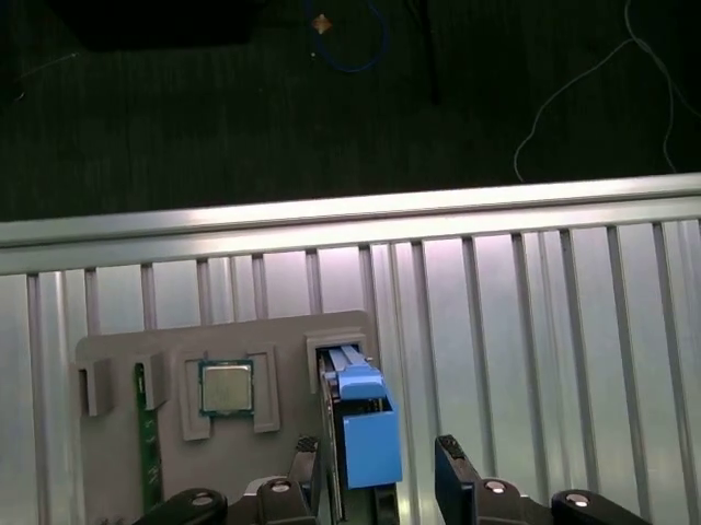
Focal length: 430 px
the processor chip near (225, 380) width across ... 3.4 centimeters
